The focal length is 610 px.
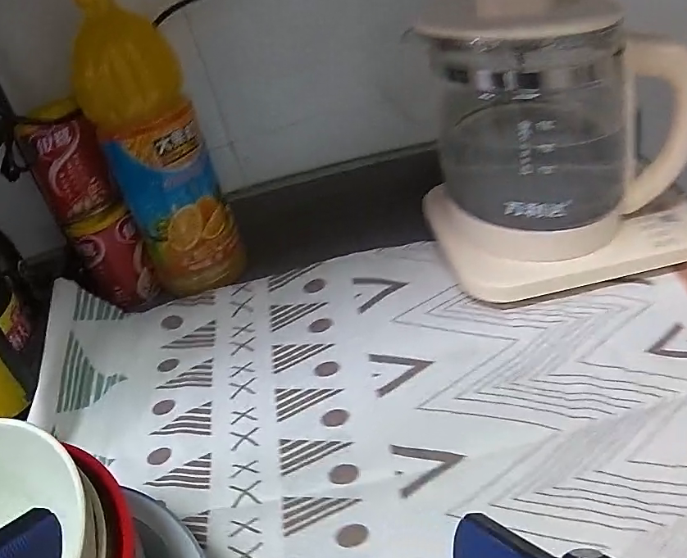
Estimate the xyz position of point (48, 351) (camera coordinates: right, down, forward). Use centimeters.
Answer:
(-21.6, 5.0, 40.9)

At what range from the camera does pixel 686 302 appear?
39.3cm

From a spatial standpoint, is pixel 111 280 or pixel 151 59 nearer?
pixel 151 59

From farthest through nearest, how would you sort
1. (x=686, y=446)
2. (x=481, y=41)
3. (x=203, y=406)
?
(x=203, y=406) → (x=481, y=41) → (x=686, y=446)

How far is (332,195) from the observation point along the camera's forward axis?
549 mm

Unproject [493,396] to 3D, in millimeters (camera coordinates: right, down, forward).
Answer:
(93, 69, 363)

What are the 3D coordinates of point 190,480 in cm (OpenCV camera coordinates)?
(-9.3, 12.4, 35.3)

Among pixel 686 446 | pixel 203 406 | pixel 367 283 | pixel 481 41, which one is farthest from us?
pixel 367 283

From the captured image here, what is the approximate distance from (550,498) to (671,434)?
0.087 metres

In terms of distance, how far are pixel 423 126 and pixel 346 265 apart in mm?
162

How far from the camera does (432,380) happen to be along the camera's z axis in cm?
38.4

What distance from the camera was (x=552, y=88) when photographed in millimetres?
344

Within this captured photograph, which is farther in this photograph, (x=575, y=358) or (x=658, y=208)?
(x=658, y=208)

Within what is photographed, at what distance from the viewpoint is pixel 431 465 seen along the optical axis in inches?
13.06

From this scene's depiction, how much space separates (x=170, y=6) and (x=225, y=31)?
0.052 meters

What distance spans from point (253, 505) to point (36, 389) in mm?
185

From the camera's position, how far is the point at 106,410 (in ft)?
1.381

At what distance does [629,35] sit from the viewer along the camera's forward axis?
0.355 meters

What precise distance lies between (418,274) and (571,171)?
14.8 cm

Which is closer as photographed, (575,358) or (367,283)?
(575,358)

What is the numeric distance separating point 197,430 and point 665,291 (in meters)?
0.350

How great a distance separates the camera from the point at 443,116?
416 mm

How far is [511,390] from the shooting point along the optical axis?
363 millimetres
